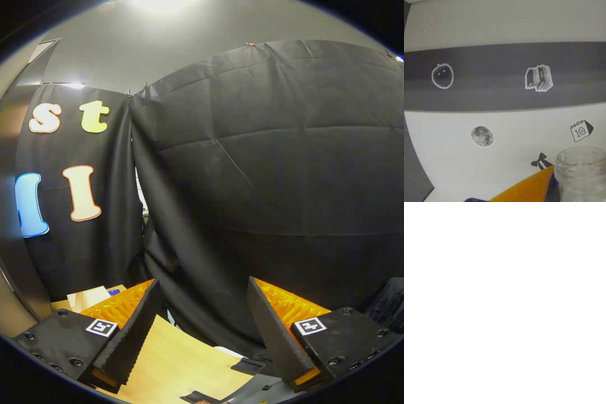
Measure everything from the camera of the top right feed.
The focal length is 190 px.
Depth to the surface at column 515, row 157, please. Report lengths in mm. Format: JSON
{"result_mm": 317}
How far does the camera sit from the surface at column 600, row 139 (mm)? Format: JSON
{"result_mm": 292}
Quick one: depth of the surface at column 439, row 110 (mm)? Format: JSON
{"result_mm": 325}
camera to the surface at column 512, row 70 distance pls
Report lengths in mm. Format: JSON
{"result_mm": 298}
I'd like to know the distance between the surface at column 565, row 95 and the surface at column 512, row 70. Report lengths in mm. Format: JSON
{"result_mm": 99}
quick q: the surface at column 483, row 161 under 200 millimetres from the cam? Format: JSON
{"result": false}
How much distance separates the camera from the surface at column 439, row 43 (mm)? Format: JSON
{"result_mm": 312}
